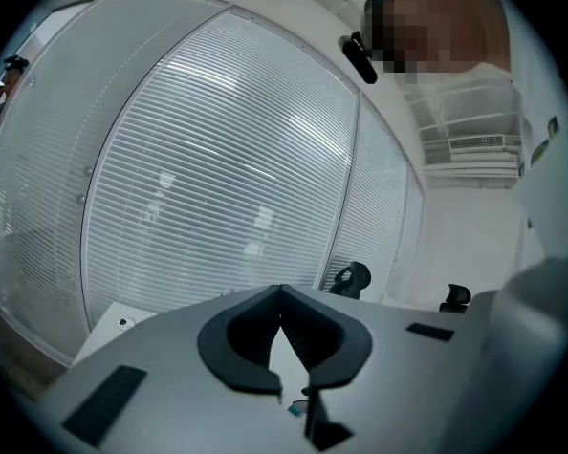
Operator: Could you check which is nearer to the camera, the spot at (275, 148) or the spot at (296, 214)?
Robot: The spot at (275, 148).
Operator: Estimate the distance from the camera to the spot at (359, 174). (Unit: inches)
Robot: 32.5 in.
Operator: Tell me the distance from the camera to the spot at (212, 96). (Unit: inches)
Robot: 15.0 in.
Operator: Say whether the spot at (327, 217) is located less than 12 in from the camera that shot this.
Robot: No.
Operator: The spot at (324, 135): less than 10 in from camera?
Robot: No.
